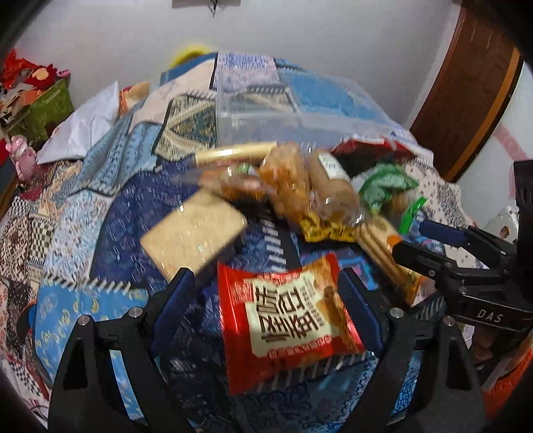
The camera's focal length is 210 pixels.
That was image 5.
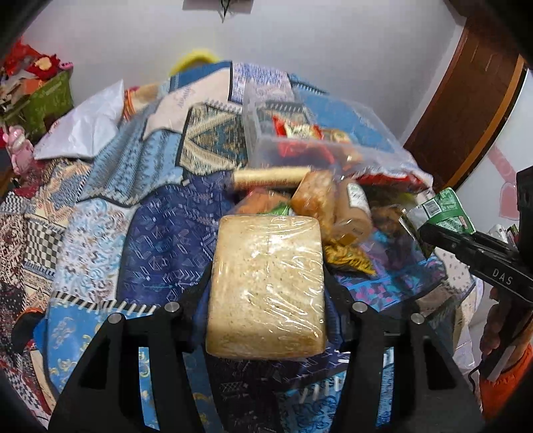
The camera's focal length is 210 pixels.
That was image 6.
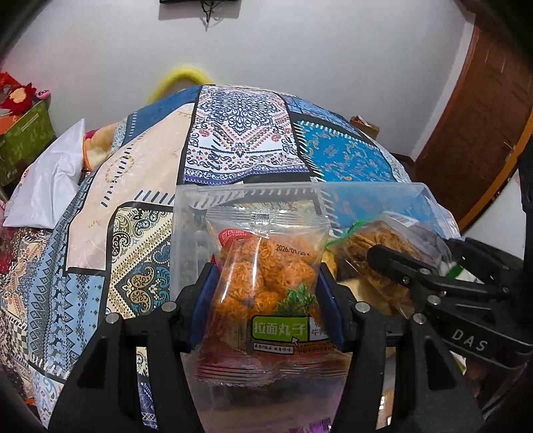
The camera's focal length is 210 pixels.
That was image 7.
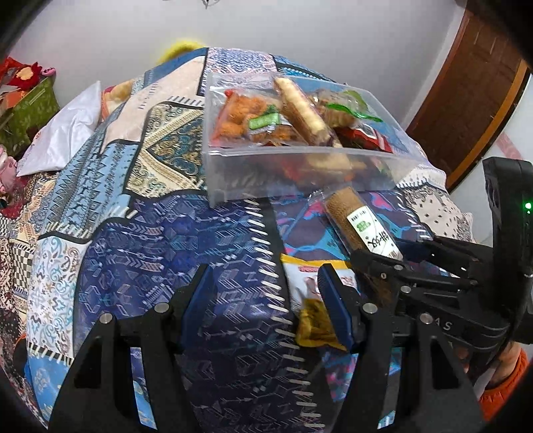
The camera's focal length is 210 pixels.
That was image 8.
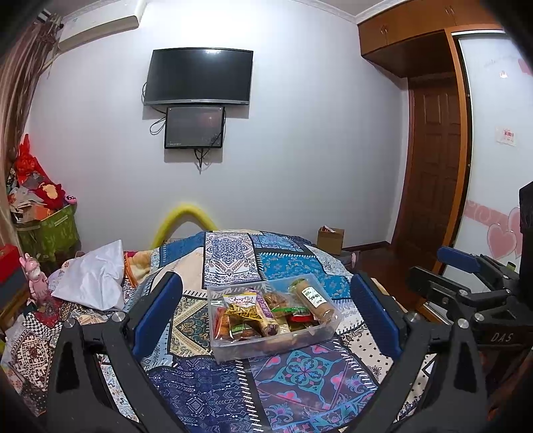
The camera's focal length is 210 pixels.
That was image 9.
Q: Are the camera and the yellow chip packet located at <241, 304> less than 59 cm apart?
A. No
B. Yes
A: B
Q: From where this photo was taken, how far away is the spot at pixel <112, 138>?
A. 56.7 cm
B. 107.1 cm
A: B
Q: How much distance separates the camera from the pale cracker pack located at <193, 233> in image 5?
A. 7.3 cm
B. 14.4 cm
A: B
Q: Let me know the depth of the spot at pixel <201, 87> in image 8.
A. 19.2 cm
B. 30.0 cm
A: B
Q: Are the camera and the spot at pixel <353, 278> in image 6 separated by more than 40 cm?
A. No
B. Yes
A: A
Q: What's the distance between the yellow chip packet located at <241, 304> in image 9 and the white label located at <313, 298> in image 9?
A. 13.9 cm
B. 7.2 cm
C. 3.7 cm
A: A
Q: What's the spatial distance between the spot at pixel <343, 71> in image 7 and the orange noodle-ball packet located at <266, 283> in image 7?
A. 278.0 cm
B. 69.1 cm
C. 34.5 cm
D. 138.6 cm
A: D
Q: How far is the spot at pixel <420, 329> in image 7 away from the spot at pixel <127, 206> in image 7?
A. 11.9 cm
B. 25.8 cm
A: B
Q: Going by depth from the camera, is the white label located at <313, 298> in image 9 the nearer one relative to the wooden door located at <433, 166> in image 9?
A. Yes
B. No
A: A
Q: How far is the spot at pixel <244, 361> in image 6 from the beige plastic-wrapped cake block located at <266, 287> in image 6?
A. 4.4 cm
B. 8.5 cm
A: B
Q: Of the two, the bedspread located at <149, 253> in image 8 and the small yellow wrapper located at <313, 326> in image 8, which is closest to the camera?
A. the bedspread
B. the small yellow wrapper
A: B
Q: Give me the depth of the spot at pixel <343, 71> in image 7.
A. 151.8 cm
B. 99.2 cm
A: B
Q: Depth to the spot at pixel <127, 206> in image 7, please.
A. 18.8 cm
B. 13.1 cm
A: A
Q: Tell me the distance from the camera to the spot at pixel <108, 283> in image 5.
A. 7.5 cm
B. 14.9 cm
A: B
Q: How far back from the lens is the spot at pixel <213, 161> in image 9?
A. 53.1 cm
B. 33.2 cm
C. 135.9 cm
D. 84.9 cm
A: C
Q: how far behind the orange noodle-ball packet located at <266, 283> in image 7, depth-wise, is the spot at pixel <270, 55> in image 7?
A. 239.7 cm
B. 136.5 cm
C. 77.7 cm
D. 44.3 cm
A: C
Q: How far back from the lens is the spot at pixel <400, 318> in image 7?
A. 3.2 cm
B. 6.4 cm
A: B
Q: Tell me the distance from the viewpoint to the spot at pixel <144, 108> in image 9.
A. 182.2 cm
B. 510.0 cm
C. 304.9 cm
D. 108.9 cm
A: D
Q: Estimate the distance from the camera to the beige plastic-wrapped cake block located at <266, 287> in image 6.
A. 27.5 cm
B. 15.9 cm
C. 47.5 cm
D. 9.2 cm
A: D
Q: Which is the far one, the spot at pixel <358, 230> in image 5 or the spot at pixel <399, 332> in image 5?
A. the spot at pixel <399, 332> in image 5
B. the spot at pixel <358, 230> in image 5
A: B
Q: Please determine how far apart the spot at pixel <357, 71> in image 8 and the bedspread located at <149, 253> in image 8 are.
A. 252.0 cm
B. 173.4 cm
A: B
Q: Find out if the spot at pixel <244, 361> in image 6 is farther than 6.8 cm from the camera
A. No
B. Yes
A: B
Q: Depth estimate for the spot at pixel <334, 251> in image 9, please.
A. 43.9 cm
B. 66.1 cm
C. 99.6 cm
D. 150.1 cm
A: D
